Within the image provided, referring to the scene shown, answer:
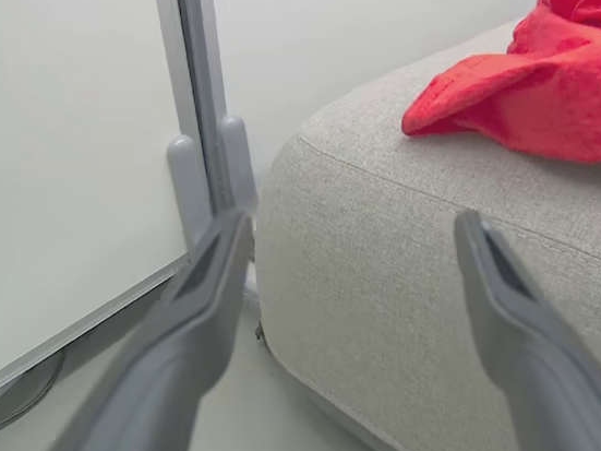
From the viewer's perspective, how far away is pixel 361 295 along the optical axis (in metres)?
0.380

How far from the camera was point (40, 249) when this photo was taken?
0.582m

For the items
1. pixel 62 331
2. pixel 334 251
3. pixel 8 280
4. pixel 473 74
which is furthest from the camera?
pixel 62 331

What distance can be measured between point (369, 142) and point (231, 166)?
0.369 metres

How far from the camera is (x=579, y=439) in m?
0.058

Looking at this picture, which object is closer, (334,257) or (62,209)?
(334,257)

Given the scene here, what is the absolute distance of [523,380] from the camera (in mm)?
71

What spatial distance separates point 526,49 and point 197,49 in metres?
0.434

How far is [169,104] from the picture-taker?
63.3 centimetres

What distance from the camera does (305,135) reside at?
0.435 metres

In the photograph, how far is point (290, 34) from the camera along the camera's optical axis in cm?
72.6

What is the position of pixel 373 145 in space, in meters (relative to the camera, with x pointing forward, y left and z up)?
(0.385, -0.054, 0.059)

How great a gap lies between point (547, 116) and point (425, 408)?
0.219m

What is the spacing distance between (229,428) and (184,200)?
0.913 feet

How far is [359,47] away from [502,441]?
0.667 meters

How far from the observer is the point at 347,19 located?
0.799m

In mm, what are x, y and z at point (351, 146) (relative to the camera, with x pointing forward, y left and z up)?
(394, -39, 59)

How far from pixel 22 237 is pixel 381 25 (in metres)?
0.612

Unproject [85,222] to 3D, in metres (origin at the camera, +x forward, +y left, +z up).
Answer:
(0.609, 0.230, 0.005)

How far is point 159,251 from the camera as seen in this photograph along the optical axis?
0.698 metres

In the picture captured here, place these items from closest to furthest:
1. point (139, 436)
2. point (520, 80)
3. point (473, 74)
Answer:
point (139, 436) → point (520, 80) → point (473, 74)

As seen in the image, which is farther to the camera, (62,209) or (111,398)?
(62,209)

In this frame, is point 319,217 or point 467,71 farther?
point 319,217
